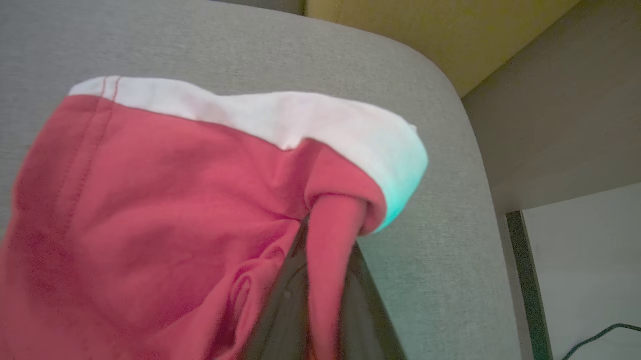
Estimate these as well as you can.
Looking at this photo, is the spot at pixel column 155, row 82 or the spot at pixel column 519, row 90 farther from where the picture was taken?
The spot at pixel column 519, row 90
How far does the camera sit from the spot at pixel column 461, row 212?
7.9 inches
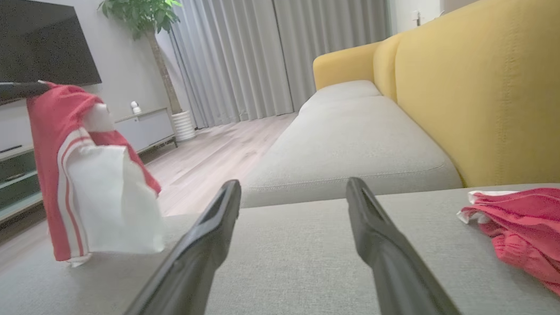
Looking at this photo, is the spot at pixel column 3, row 3 or the spot at pixel column 357, row 30 farther from where the picture was taken?
The spot at pixel column 357, row 30
How far does the camera sit from the spot at pixel column 40, row 229?
67.1 inches
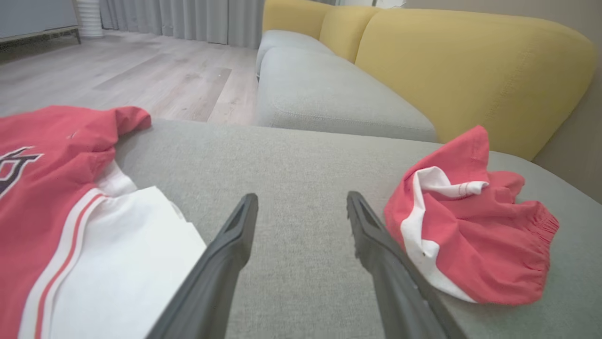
Looking at this photo, is the spot at pixel column 521, row 255 or the spot at pixel column 191, row 29 farther from where the picture was taken?
The spot at pixel column 191, row 29
How far does the camera sit from the spot at pixel column 135, row 231?
7.5 inches
